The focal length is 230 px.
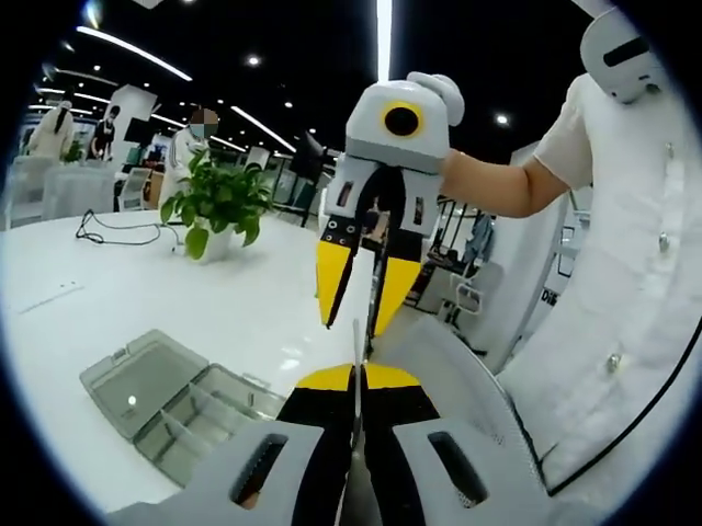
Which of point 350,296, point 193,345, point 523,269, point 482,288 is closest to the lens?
point 193,345

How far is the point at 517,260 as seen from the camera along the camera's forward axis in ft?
6.379

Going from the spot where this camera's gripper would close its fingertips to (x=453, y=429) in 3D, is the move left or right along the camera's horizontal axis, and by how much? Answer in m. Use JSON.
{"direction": "right", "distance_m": 0.024}

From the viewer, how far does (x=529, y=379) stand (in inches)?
5.83

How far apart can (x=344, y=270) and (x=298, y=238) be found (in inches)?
51.02

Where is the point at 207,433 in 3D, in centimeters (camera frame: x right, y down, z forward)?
(-16.2, 18.9, 16.0)

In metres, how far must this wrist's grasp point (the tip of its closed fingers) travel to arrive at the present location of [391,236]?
0.081

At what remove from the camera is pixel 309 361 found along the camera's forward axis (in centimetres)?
36.9

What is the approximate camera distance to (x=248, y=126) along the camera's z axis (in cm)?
432.2

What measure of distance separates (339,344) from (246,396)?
250 mm

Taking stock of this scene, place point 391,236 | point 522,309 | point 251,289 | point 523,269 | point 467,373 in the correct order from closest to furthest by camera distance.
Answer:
point 391,236
point 467,373
point 251,289
point 522,309
point 523,269

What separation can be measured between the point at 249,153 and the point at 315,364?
5.705 meters

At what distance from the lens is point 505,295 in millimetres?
1968

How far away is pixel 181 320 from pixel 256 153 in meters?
5.586

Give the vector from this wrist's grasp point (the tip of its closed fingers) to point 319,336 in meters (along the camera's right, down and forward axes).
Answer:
(-0.078, 0.096, 0.337)

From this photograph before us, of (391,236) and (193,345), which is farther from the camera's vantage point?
(193,345)

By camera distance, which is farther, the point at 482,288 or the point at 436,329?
the point at 482,288

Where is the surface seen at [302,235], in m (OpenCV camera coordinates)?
(-0.359, -0.177, 1.509)

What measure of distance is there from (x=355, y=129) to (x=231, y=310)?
1.384ft

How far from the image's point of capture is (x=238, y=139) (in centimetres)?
448.5

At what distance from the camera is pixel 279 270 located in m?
0.739

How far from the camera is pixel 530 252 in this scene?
5.780 feet

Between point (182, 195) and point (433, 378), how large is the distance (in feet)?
2.394

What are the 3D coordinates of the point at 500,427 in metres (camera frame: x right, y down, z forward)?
(0.133, 0.153, 0.138)

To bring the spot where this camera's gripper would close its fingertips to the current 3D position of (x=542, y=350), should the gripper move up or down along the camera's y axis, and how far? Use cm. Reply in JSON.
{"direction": "down", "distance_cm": 2.5}

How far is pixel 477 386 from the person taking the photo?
0.202 meters

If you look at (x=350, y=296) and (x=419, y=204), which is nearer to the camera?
(x=419, y=204)
